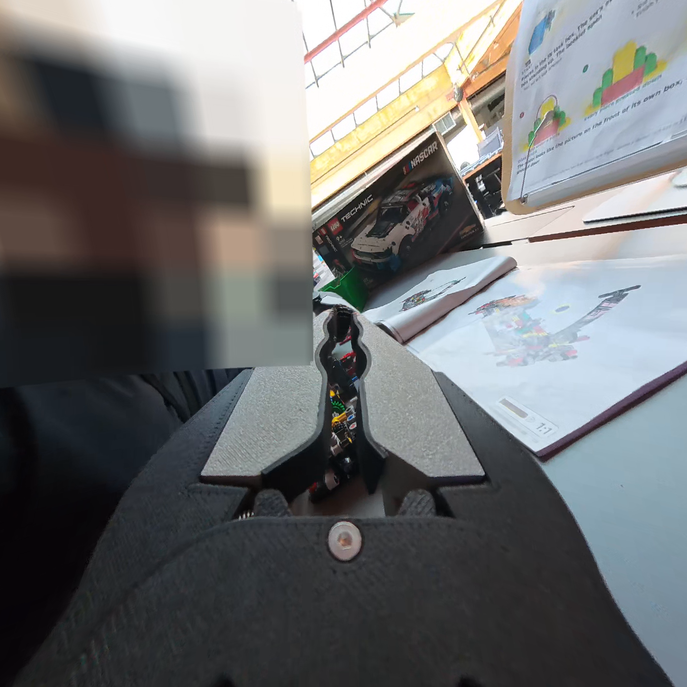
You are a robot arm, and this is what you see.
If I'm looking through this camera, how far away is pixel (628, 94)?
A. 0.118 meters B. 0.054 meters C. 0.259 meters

C. 0.259 meters

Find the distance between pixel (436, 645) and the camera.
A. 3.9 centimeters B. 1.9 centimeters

A. 3.9 centimeters

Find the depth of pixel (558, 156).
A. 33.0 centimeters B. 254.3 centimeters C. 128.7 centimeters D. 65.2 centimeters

A. 33.0 centimeters

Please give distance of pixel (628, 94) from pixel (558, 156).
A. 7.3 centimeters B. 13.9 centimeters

A. 7.3 centimeters

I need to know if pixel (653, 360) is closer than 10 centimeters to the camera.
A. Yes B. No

B. No

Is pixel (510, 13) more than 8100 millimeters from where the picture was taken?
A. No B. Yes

A. No

